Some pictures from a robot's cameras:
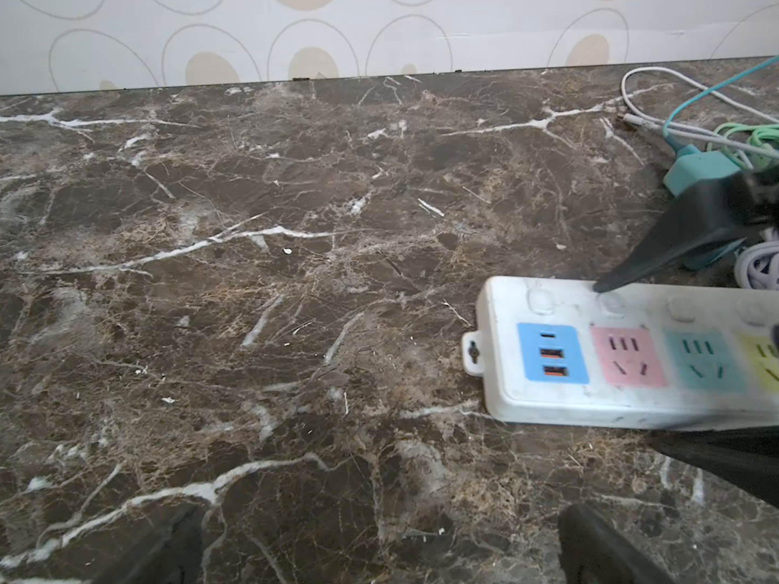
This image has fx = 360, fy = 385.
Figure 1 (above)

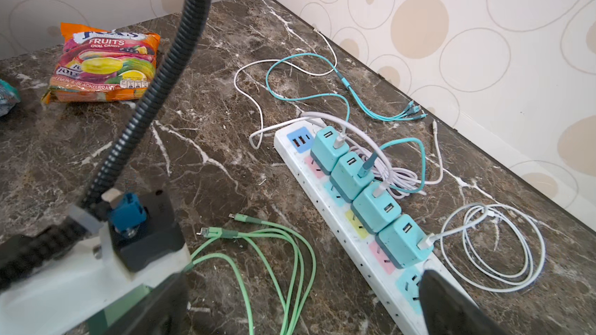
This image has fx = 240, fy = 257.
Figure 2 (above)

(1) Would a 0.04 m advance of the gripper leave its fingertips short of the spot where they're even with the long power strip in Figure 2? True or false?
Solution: True.
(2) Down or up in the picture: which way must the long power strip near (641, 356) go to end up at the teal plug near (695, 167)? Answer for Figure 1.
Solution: up
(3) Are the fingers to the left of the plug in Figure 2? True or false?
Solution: True.
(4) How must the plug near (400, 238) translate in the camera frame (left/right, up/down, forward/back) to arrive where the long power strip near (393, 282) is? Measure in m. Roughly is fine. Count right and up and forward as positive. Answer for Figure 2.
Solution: +0.00, -0.05, +0.02
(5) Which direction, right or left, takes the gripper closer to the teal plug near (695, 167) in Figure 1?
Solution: right
